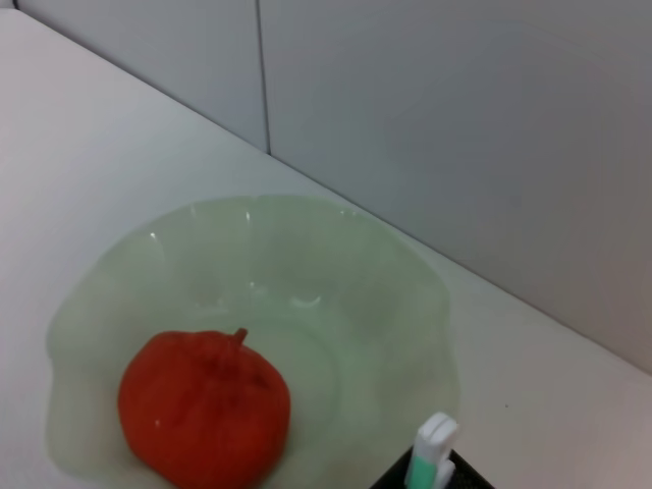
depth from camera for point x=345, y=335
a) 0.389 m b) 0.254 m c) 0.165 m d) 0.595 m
a
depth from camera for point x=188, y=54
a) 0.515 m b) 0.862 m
a
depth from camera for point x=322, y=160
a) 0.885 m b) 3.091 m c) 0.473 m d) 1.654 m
c
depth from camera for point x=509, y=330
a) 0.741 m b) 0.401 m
b
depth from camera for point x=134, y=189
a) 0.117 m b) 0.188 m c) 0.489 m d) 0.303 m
c
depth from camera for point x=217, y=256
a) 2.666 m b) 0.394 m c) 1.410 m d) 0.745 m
b
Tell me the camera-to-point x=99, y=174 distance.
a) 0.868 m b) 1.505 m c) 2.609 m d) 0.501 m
d
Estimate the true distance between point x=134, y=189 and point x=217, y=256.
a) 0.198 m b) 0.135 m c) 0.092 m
b
